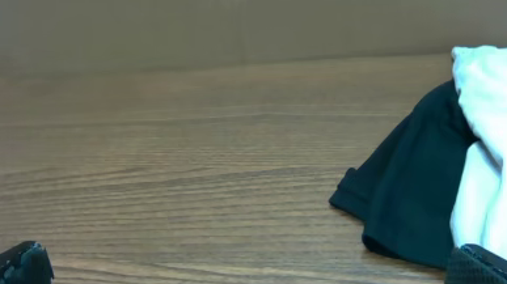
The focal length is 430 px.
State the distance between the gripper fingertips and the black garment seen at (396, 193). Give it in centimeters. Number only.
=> 26.8
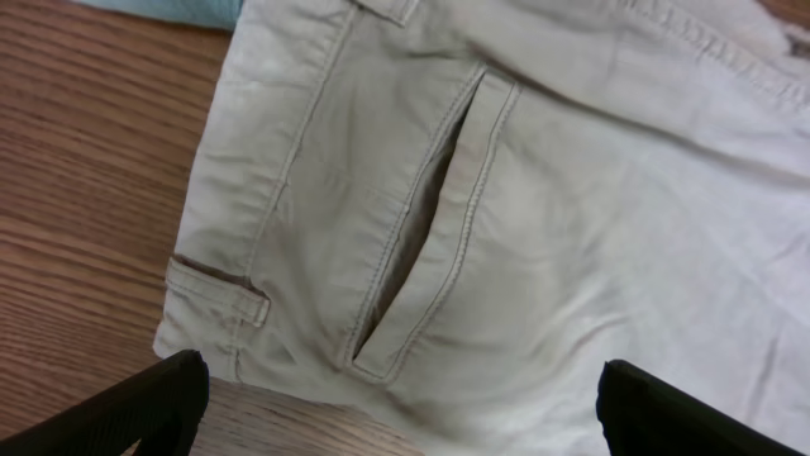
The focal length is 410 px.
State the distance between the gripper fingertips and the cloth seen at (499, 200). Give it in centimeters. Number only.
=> 13.2
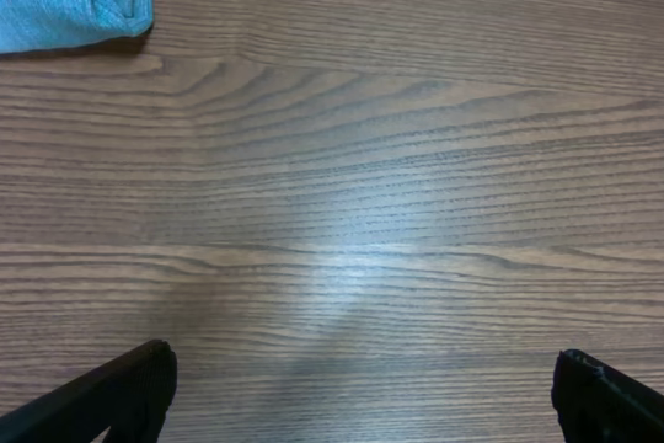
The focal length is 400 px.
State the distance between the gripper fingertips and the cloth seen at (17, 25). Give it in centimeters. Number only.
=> 26.2
